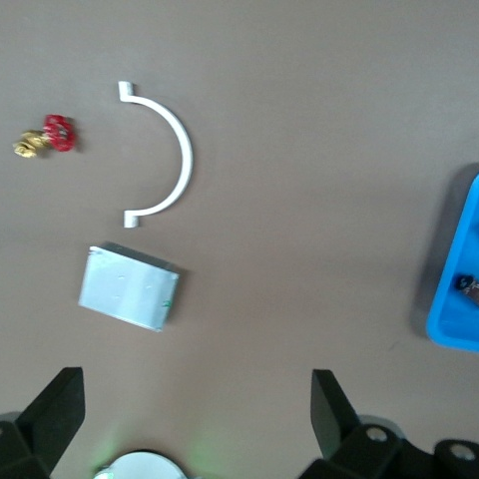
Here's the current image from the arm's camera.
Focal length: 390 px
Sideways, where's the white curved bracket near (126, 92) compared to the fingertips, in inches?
It's 4.6 inches left.
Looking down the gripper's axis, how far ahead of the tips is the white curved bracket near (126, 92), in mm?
The white curved bracket near (126, 92): 367 millimetres.
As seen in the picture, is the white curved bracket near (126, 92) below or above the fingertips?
The white curved bracket near (126, 92) appears above the fingertips in the picture.
